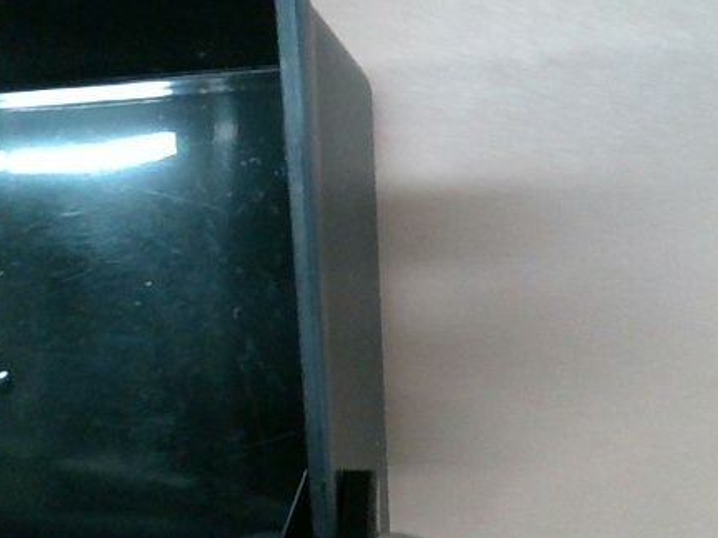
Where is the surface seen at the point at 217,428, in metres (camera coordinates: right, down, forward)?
(-0.055, 0.062, 0.250)

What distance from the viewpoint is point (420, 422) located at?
257 millimetres

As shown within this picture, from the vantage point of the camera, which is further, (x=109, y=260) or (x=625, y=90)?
(x=109, y=260)

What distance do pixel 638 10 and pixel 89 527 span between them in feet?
0.96

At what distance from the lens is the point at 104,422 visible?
262mm

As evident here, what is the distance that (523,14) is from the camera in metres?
0.22

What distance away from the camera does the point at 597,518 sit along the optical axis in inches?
10.01

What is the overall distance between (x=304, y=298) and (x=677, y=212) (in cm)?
16.7

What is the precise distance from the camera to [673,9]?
0.22 m

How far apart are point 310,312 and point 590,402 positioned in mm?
163

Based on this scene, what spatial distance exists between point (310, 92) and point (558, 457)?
0.19 meters

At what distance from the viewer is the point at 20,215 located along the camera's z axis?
25.4cm

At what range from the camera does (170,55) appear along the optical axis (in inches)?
7.73

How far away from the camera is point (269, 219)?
23.1 centimetres

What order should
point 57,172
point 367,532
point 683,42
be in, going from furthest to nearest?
1. point 57,172
2. point 683,42
3. point 367,532

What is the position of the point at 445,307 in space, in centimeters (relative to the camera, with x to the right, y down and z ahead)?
(3.3, 1.5, 24.6)

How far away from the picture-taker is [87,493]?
270 millimetres

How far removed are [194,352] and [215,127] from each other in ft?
0.28

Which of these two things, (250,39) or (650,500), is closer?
(250,39)

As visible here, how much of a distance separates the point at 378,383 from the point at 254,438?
7.3 cm

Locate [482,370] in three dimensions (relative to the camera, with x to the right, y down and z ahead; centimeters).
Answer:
(4.8, 3.9, 24.9)

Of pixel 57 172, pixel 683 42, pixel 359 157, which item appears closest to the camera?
pixel 359 157

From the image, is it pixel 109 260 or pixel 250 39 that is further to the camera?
pixel 109 260
